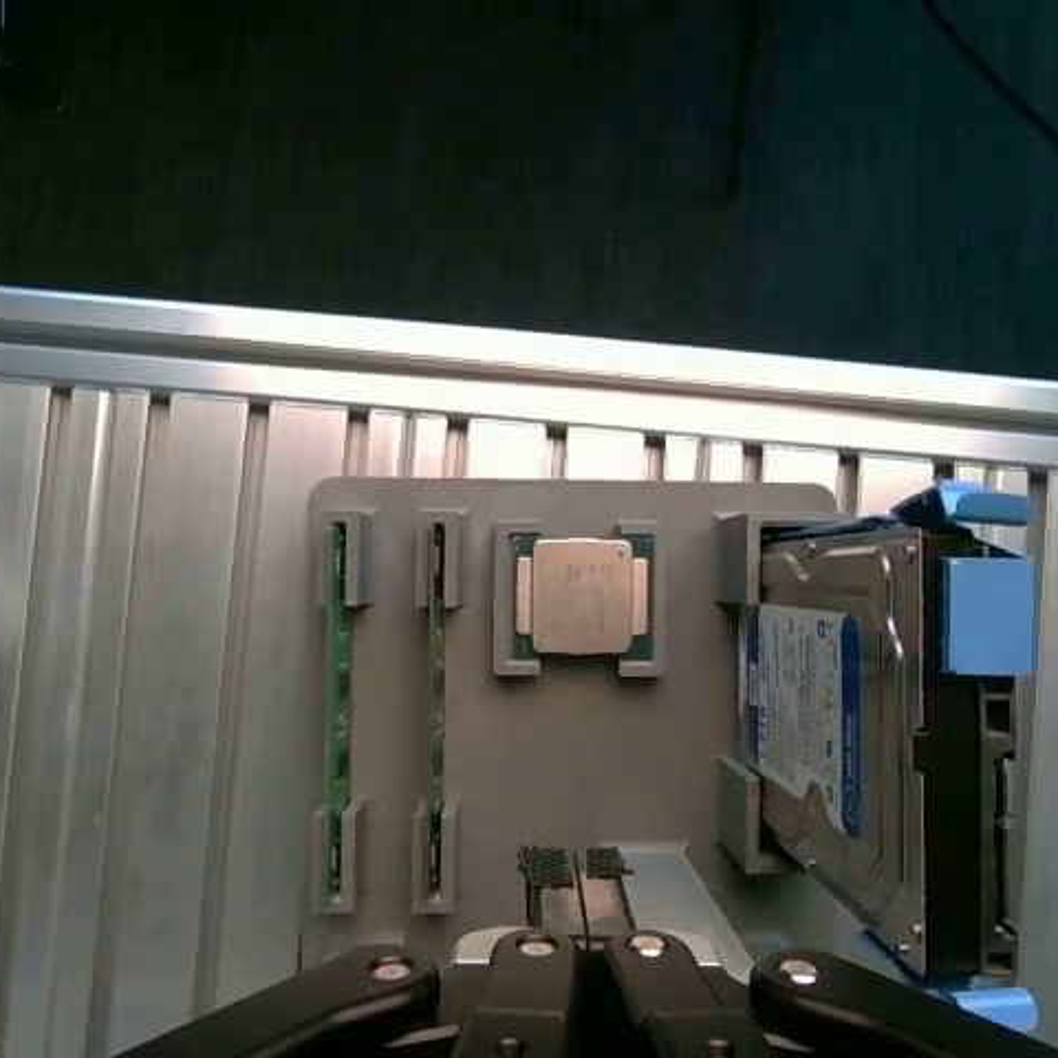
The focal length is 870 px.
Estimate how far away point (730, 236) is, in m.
1.24
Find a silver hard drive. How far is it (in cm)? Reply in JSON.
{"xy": [829, 728], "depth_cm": 24.2}
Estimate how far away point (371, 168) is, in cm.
122.3
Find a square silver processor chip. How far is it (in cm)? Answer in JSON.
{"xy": [580, 600], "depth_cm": 32.6}
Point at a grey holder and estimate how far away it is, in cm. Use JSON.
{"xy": [488, 772], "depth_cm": 33.5}
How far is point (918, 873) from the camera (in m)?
0.19
